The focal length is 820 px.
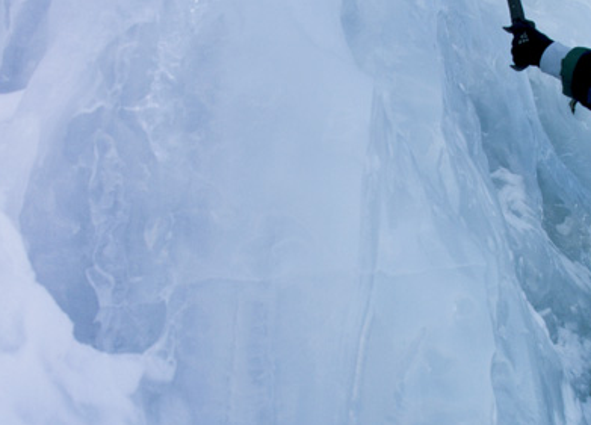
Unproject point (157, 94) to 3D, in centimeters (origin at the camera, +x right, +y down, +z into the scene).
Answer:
(-25, -21, 153)

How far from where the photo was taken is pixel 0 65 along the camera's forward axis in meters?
1.60

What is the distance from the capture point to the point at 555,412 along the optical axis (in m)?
1.74

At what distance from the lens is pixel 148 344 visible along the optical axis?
4.63ft

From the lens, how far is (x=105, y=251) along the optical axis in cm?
147

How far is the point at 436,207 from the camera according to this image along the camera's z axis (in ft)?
5.37

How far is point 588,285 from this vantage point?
7.36 ft

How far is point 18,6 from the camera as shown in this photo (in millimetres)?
1619

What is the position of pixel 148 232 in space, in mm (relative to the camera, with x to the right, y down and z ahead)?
(-257, 36, 1472)

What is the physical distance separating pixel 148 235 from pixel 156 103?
0.24 metres

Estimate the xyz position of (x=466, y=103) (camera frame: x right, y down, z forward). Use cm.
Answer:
(44, -28, 211)

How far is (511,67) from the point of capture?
7.60 feet

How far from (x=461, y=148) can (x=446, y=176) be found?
0.65ft

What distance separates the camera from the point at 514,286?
178cm
